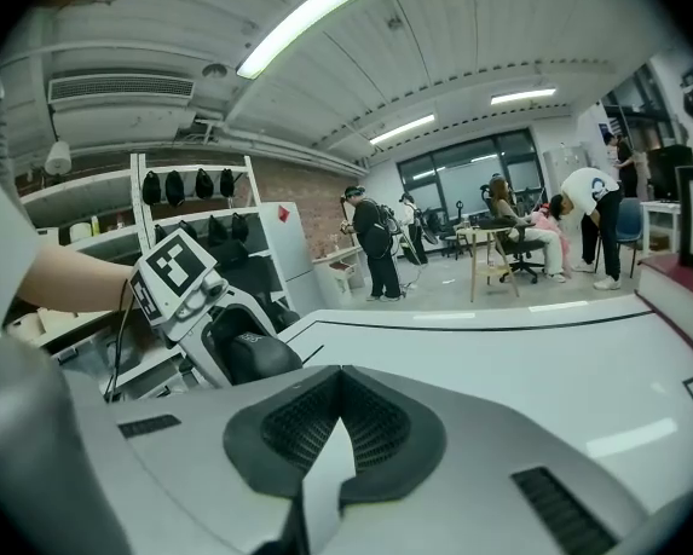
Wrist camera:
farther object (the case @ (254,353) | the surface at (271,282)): the surface at (271,282)
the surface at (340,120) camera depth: 241 centimeters
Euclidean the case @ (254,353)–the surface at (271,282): 168 centimeters
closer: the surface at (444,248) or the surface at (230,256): the surface at (230,256)
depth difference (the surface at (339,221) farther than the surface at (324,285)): 127 centimeters
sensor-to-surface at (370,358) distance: 21 centimeters
